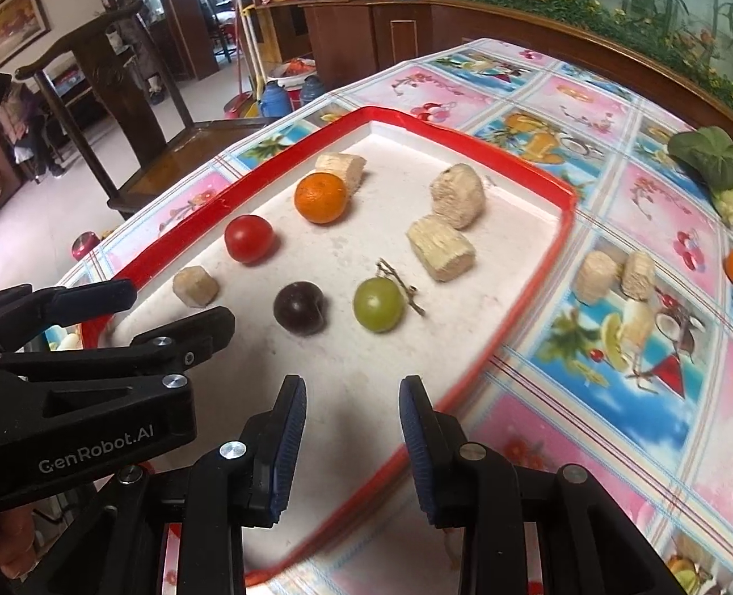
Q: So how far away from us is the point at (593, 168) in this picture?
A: 255 mm
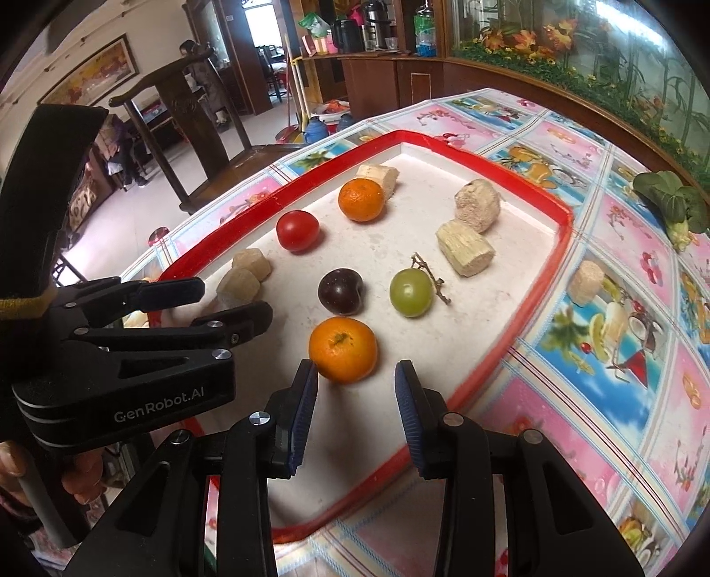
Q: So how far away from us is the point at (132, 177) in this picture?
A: 2207 mm
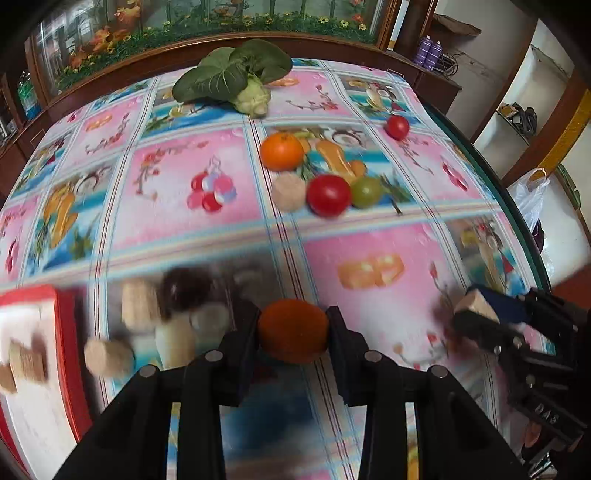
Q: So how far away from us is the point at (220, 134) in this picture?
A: 196 mm
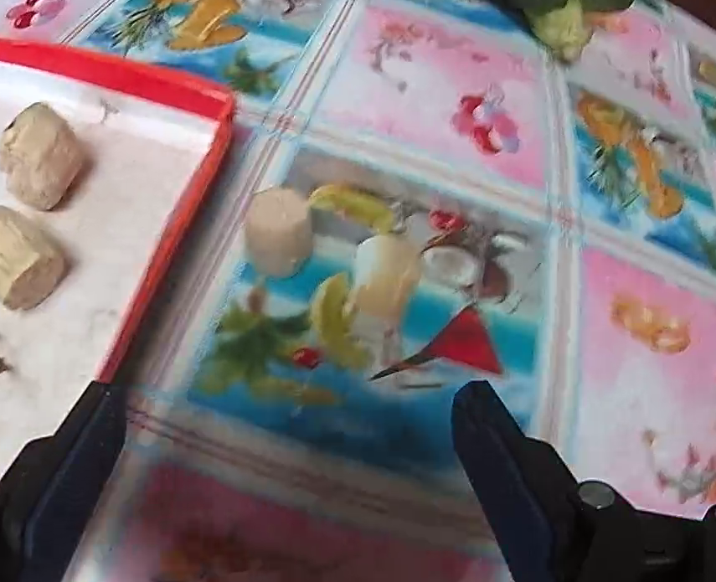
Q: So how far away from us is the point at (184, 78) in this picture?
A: 189 mm
